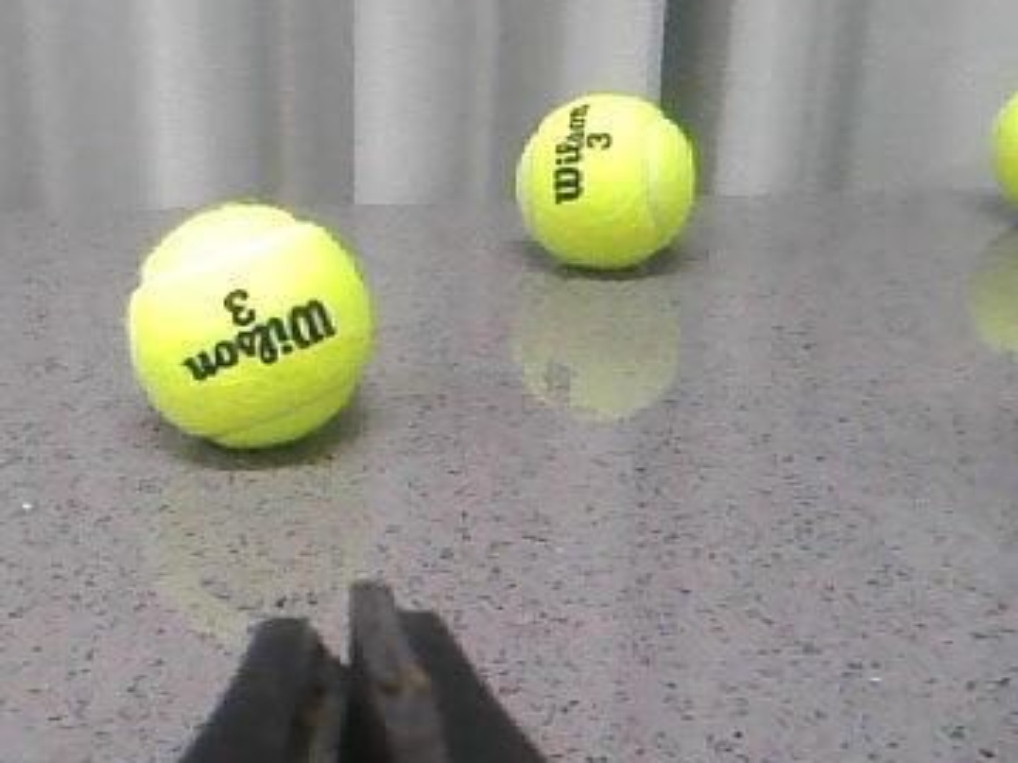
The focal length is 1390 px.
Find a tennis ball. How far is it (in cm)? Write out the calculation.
Location: (248, 310)
Edges: (129, 326), (372, 326)
Apparent span = 372 - 129 = 243 px
Actual span ~ 6.7 cm
Distance = focal length * actual span / apparent span = 1390 * 6.7 / 243 = 38.3 cm
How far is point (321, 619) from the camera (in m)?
0.310
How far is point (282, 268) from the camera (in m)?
0.370
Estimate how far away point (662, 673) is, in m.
0.288
